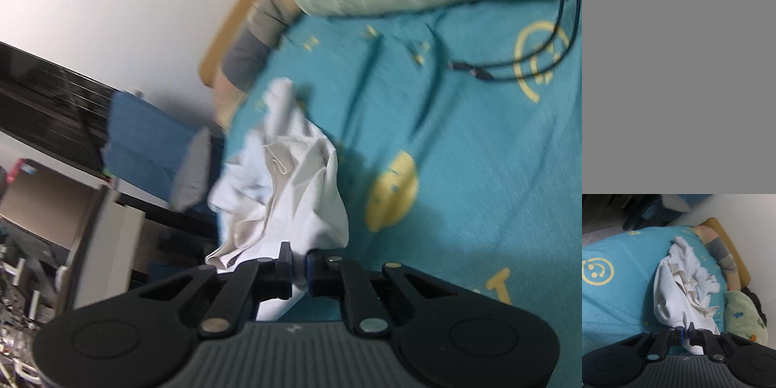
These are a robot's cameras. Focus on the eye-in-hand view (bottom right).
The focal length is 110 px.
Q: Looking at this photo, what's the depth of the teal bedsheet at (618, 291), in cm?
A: around 20.2 centimetres
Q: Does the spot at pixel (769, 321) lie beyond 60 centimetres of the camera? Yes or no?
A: yes
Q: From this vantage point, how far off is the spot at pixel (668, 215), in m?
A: around 0.842 metres
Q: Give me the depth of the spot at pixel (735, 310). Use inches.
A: around 21.2 inches
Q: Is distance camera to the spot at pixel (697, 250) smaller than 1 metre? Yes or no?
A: yes
